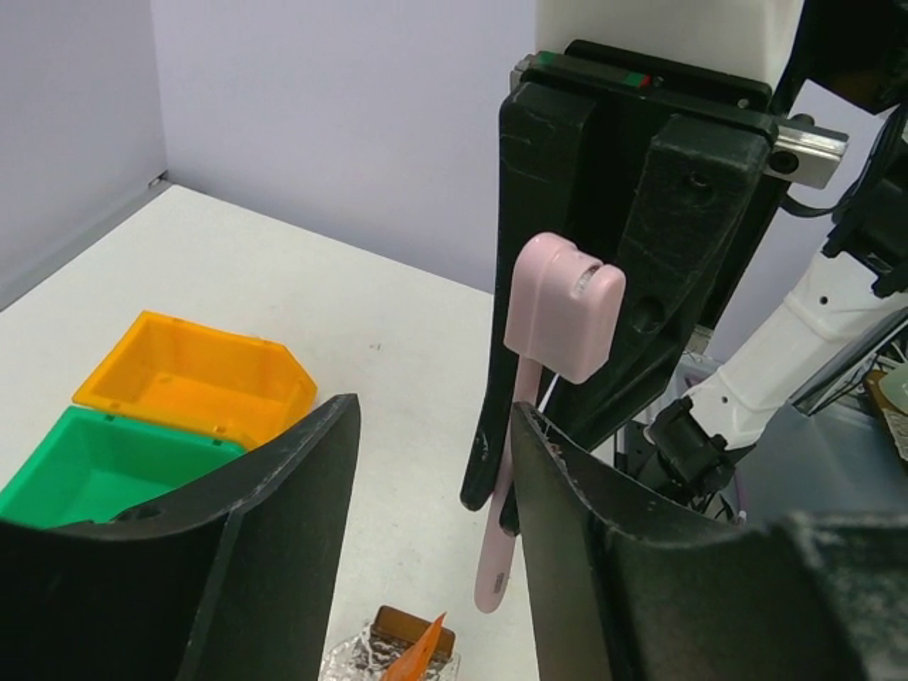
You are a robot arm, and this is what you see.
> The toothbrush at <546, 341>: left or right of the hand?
right
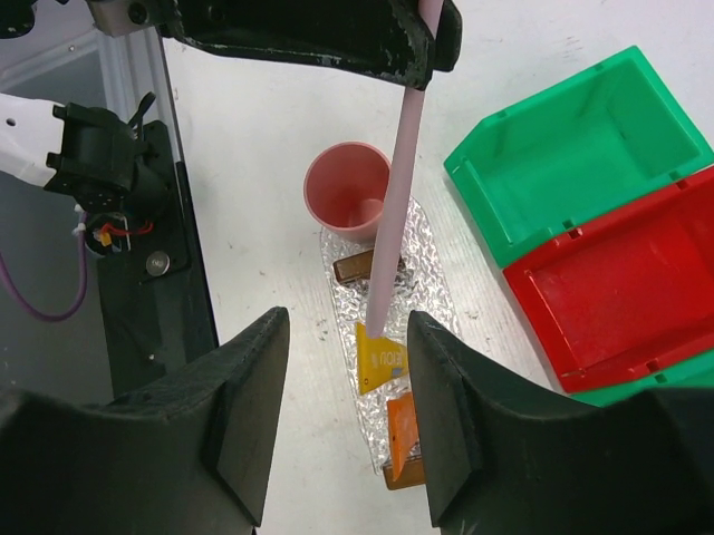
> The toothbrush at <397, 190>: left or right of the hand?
right
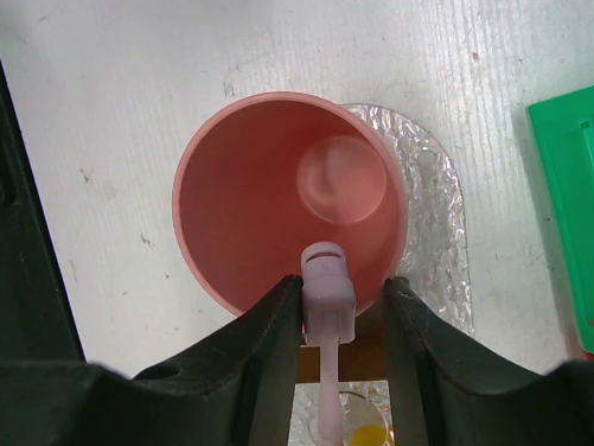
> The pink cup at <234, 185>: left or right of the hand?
left
